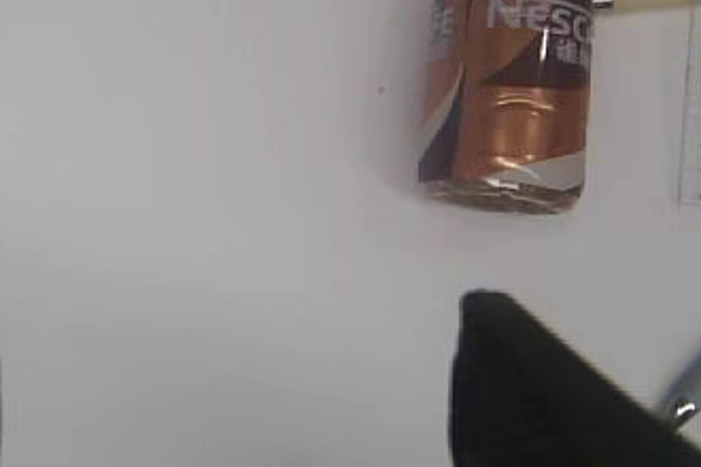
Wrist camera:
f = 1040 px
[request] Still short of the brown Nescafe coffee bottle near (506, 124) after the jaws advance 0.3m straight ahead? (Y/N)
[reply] N.
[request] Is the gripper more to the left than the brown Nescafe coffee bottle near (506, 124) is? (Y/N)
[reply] Y.
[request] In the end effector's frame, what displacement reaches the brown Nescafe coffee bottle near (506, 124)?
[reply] Right: 0.097m, down: 0.063m and forward: 0.225m.
